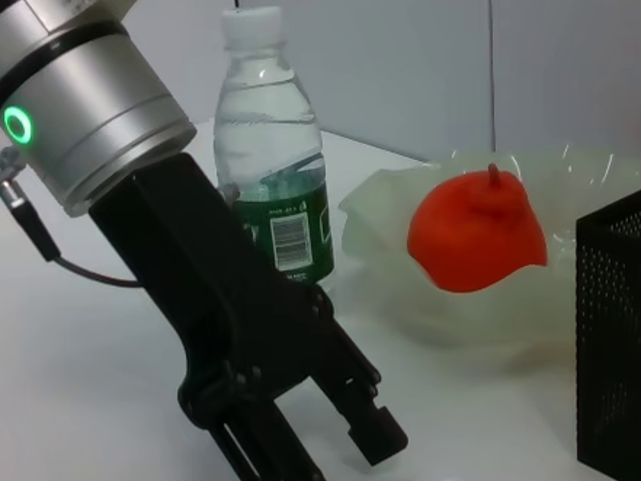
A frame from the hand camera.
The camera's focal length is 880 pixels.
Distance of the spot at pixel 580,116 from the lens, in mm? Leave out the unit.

608

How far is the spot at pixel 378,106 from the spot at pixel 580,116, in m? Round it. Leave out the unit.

0.25

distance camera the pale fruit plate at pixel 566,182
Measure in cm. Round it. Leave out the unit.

58

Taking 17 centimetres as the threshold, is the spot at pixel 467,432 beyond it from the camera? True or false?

true

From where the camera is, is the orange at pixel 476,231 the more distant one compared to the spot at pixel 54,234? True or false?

false

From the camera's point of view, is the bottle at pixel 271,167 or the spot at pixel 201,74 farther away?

spot at pixel 201,74

